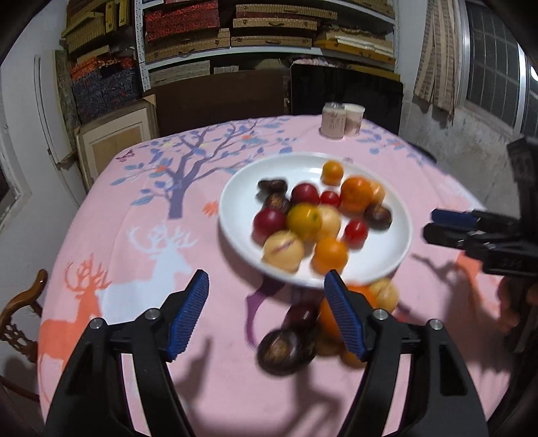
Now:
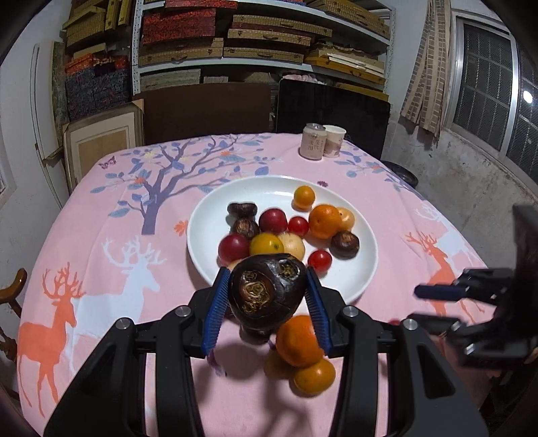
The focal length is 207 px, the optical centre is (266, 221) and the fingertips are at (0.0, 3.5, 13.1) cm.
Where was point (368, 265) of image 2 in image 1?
[402, 238]
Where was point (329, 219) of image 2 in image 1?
[360, 191]
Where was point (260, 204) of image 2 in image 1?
[290, 179]
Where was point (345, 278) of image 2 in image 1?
[381, 250]
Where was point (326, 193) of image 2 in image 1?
[353, 168]
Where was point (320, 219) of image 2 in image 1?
[352, 191]
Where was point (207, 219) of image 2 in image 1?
[238, 197]
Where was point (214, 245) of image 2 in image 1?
[247, 221]
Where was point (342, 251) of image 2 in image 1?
[375, 224]
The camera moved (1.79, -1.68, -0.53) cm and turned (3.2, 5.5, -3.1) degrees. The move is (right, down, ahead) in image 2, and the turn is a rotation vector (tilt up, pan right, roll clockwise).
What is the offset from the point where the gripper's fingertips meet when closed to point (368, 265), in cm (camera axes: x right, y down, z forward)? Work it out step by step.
Same point in image 1: (402, 238)
Lens distortion: too large to triangulate
Estimated depth ≈ 23.8 cm
Right of the camera ≈ 13.0 cm
Down from the camera ≈ 5.6 cm
From the fingertips = (right, down, depth) − fingertips = (13.0, 5.6, 23.8) − (0.0, 3.5, 13.1) = (13.0, 2.1, 10.7) cm
Between the fingers? no
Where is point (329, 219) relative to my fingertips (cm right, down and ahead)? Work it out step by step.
Same point in image 1: (360, 191)
Lens distortion: too large to triangulate
Estimated depth ≈ 26.2 cm
Right of the camera ≈ 8.2 cm
Down from the camera ≈ -0.2 cm
From the fingertips = (right, down, depth) − fingertips = (8.2, -0.2, 26.2) − (0.0, 3.5, 13.1) = (8.2, -3.7, 13.1) cm
Between the fingers? no
